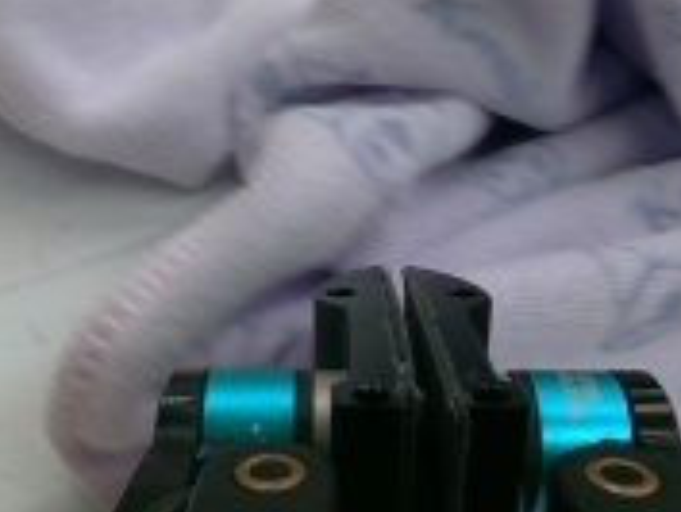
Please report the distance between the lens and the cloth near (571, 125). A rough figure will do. It's 174 millimeters away.
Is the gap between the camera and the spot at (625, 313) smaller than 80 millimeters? No.
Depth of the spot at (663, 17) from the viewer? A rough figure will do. I'd estimate 167 millimeters.
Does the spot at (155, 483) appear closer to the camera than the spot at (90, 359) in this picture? Yes.
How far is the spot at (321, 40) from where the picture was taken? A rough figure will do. 155 millimeters or so.
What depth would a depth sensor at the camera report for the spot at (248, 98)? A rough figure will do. Close to 158 millimeters.
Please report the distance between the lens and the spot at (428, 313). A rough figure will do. Around 95 millimeters.
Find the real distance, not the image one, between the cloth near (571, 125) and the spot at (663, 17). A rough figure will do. I get 26 millimeters.
